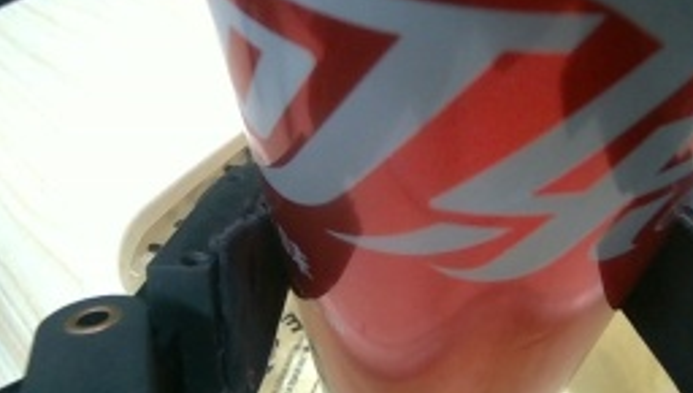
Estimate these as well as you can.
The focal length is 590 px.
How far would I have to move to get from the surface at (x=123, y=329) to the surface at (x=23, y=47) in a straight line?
43.6 cm
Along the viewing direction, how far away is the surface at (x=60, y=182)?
36.0 cm
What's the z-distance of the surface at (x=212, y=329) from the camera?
7.3 cm
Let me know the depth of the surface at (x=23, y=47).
43.1 cm
